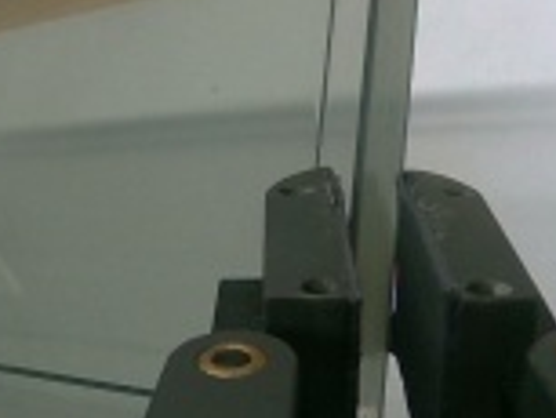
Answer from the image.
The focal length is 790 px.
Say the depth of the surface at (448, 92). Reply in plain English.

From where the picture was taken, the surface at (448, 92) is about 0.186 m away.

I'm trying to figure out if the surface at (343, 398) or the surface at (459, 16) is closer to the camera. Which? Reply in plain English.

Of the surface at (343, 398) and the surface at (459, 16), the lower depth value goes to the surface at (343, 398).

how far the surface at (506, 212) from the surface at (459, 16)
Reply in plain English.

The estimated distance from the surface at (459, 16) to the surface at (506, 212) is 0.067 m.

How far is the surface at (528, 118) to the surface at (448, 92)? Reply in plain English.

The segment joining the surface at (528, 118) and the surface at (448, 92) has a length of 0.023 m.

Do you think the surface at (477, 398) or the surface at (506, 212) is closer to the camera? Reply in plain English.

Weighing the surface at (477, 398) against the surface at (506, 212) for camera distance, the nearer is the surface at (477, 398).

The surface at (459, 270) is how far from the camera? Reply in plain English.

The estimated depth of the surface at (459, 270) from the camera is 0.081 m.

